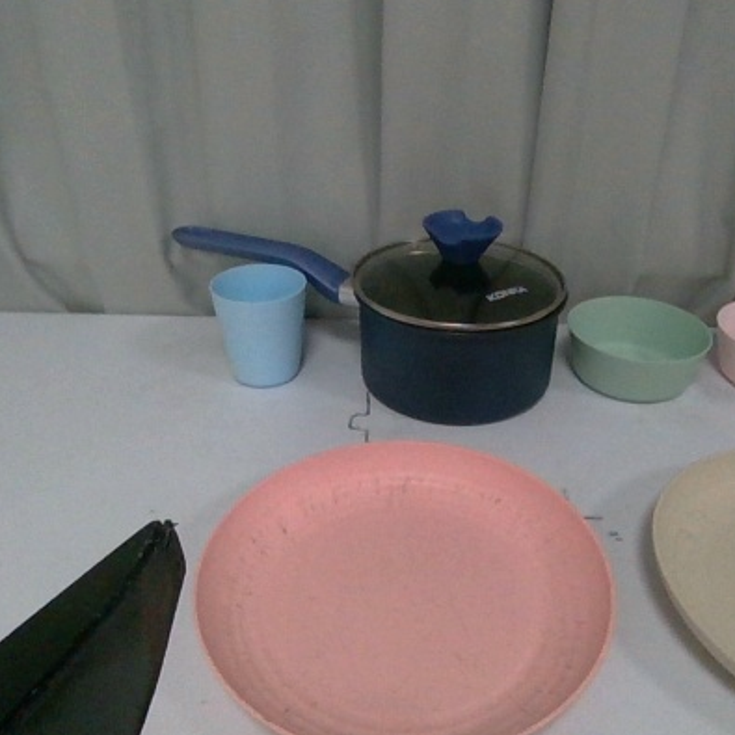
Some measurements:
Input: As seen in the picture, which way should the gripper move horizontally to close the gap between itself and the beige plate at (x=730, y=510)?
Output: Right.
Input: In the frame, is the pink plate at (x=404, y=598) to the right or to the left of the beige plate at (x=730, y=510)?
Output: Left.
Input: If the goal is to widen the gap to the pink plate at (x=404, y=598), should the gripper travel up or down in the image?
Output: Up.
